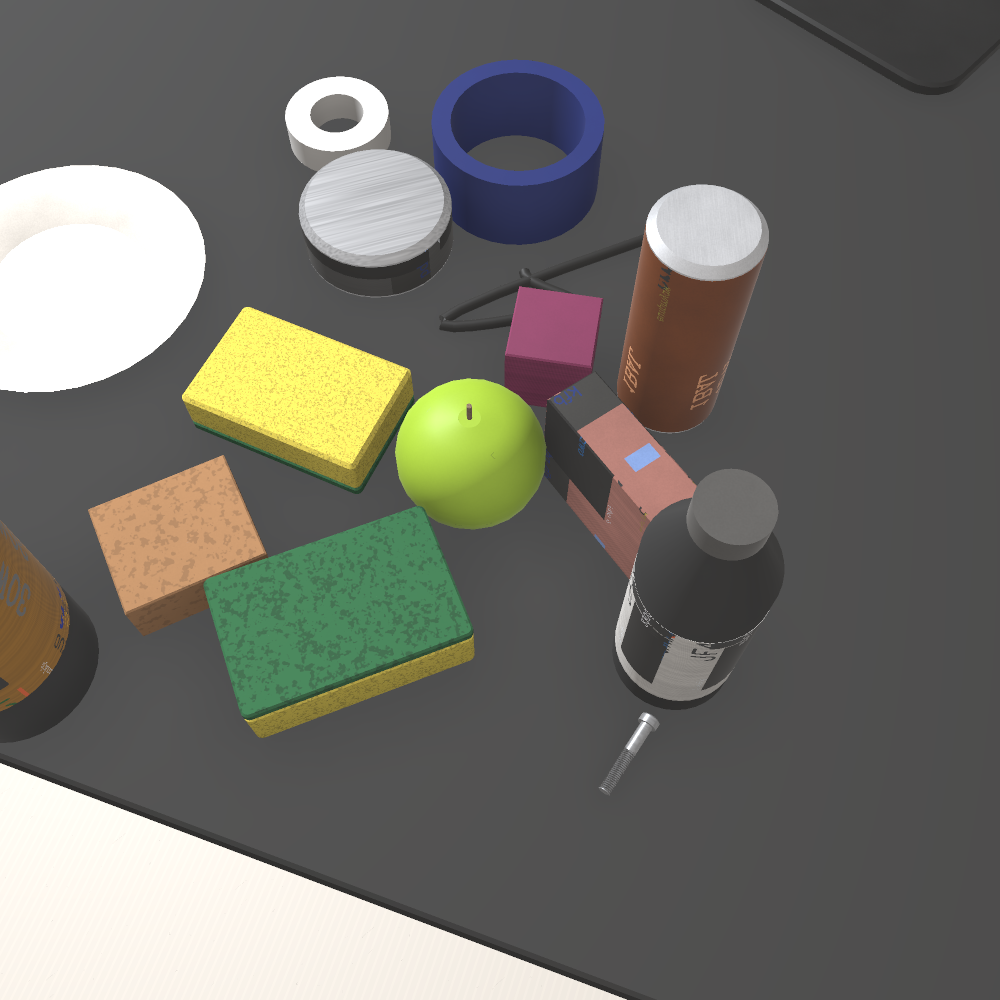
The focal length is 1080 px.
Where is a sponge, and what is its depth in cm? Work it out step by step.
Pixel: (339, 621)
Opposite edges: (225, 661), (453, 580)
Apparent span = √((453 − 225)² + (661 − 580)²) = 242 px
Physical span ≈ 10.7 cm
Depth = focal length × physical span ÷ apparent span = 1080 × 10.7 ÷ 242 = 47.8 cm
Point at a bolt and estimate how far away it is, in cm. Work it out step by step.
Pixel: (629, 751)
Opposite edges: (602, 791), (652, 716)
Apparent span = √((652 − 602)² + (791 − 716)²) = 90 px
Physical span ≈ 4.1 cm
Depth = focal length × physical span ÷ apparent span = 1080 × 4.1 ÷ 90 = 49.2 cm
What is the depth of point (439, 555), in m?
0.496
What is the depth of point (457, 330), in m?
0.594
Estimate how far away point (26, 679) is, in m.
0.453
